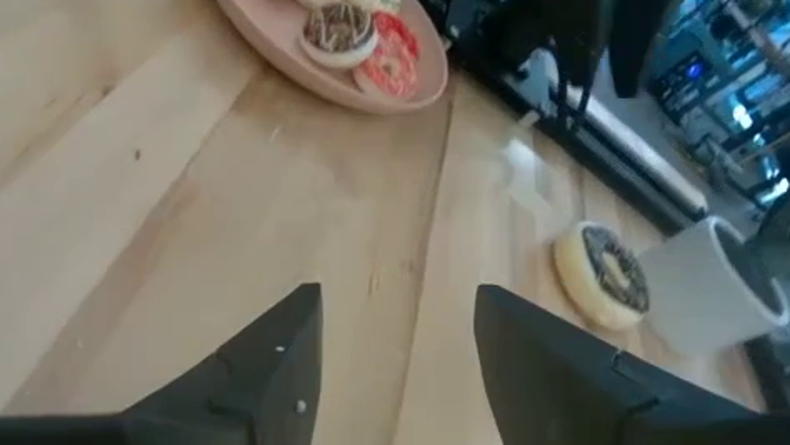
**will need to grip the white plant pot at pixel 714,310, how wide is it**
It measures about 8.5 centimetres.

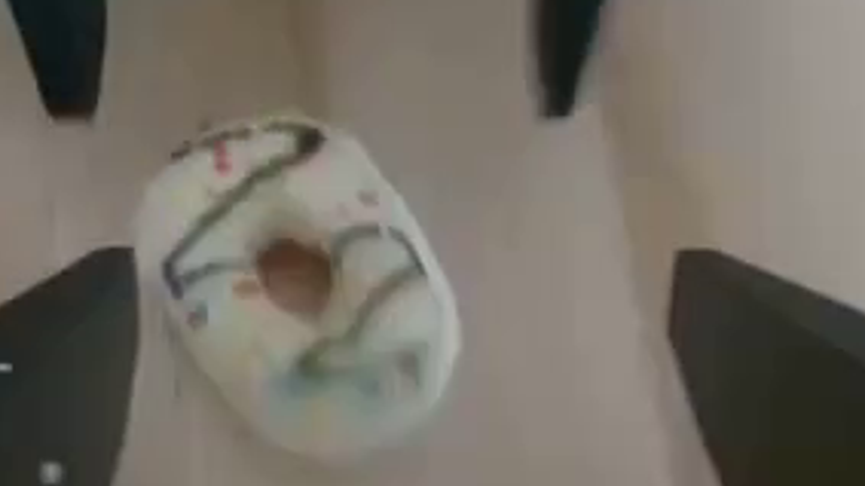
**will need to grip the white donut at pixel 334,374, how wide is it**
It measures about 3.8 centimetres.

